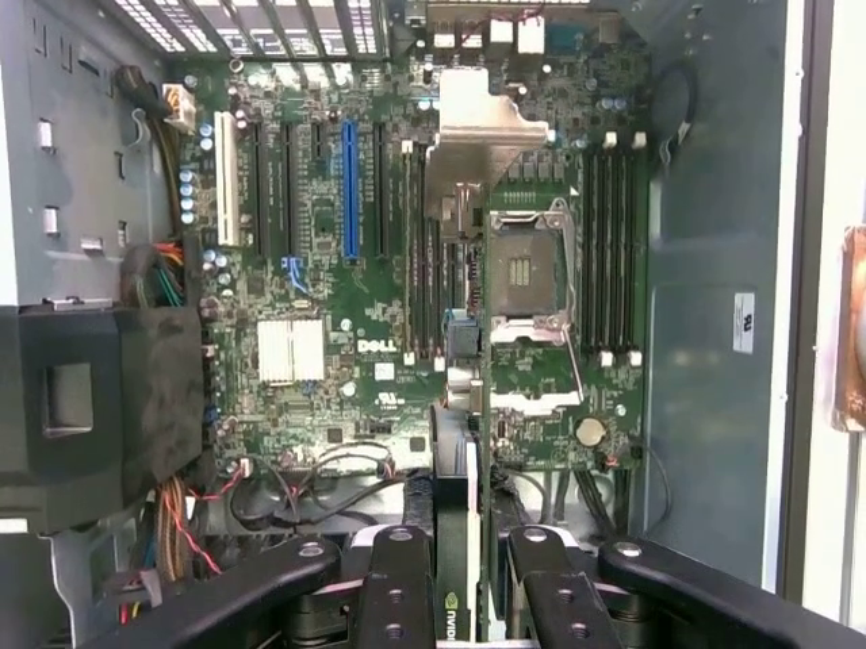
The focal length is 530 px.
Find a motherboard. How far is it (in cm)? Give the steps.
Location: (356, 314)
Opposite edges: (201, 256), (644, 241)
Apparent span = sqrt((644 - 201)^2 + (256 - 241)^2) = 443 px
Real span: about 30.3 cm
Depth = focal length * real span / apparent span = 530 * 30.3 / 443 = 36.3 cm
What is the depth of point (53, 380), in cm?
23.2
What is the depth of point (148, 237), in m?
0.328
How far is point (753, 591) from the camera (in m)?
0.084
